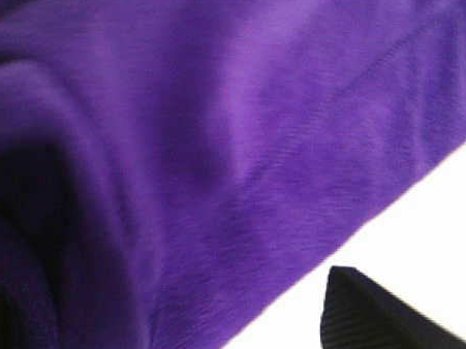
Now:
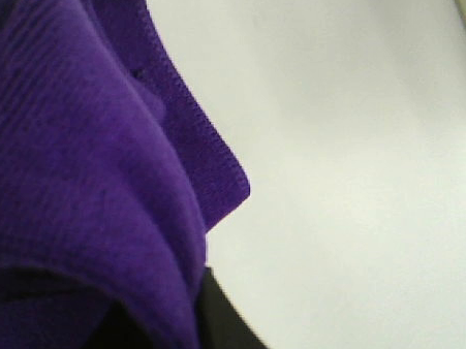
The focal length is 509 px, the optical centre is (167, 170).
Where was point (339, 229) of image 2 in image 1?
out of view
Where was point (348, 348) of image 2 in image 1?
out of view
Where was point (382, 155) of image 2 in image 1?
out of view
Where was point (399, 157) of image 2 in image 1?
out of view
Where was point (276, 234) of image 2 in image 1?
out of view
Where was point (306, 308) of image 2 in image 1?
out of view
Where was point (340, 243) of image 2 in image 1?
out of view
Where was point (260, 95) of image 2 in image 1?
out of view
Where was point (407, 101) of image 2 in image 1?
out of view
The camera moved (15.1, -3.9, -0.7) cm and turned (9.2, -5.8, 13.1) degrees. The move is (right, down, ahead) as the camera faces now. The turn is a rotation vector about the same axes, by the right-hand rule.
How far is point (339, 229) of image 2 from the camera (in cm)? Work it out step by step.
Same point in image 1: out of view, so can't triangulate
Depth ≈ 27.0 cm
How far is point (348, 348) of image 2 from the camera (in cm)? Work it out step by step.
Same point in image 1: out of view, so can't triangulate
Depth ≈ 27.1 cm
